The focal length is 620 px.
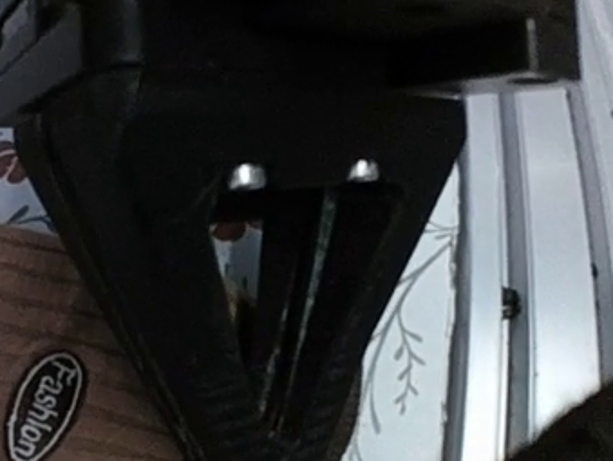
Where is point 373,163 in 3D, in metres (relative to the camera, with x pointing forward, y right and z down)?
(0.092, 0.010, -0.010)

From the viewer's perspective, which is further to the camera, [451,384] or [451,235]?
[451,235]

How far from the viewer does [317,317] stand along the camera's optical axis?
105 mm

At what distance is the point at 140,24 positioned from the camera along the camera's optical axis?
0.064 meters

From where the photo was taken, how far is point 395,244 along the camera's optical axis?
0.101 meters

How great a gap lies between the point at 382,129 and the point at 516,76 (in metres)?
0.022

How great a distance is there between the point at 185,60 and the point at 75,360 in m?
0.075

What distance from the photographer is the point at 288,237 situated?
112 mm

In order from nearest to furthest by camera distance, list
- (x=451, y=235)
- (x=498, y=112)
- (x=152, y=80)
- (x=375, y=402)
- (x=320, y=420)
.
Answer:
(x=152, y=80)
(x=320, y=420)
(x=375, y=402)
(x=451, y=235)
(x=498, y=112)

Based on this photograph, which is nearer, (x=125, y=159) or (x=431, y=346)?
(x=125, y=159)

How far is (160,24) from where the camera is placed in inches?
2.56

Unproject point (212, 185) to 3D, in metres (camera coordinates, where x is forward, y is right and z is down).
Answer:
(0.074, -0.011, -0.005)

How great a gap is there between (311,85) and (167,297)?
0.034 meters

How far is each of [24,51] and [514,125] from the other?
154mm

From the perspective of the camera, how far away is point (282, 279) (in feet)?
0.366

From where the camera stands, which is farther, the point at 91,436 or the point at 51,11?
the point at 91,436

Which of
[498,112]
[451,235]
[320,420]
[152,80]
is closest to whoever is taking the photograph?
[152,80]

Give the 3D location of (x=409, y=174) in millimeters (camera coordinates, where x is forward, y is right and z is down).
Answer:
(97, 16, -9)

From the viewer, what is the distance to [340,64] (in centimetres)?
8.2

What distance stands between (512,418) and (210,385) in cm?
8.4

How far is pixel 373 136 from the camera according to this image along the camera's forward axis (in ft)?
0.296

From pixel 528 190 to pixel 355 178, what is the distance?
0.343ft

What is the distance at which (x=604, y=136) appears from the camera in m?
0.197
